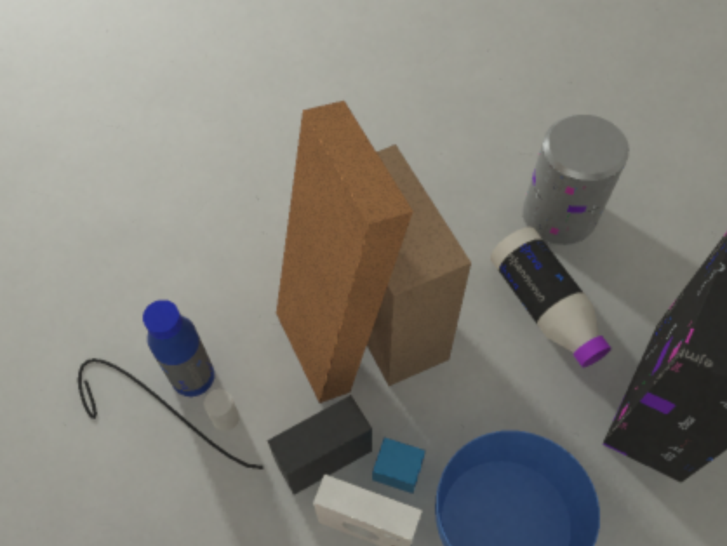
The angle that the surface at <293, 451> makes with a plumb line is 90°.
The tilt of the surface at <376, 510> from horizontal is 0°.
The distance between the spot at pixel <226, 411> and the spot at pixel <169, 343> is 3 inches.
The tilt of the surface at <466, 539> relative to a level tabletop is 0°.
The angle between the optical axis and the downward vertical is 31°.
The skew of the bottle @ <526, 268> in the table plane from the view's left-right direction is 62°.
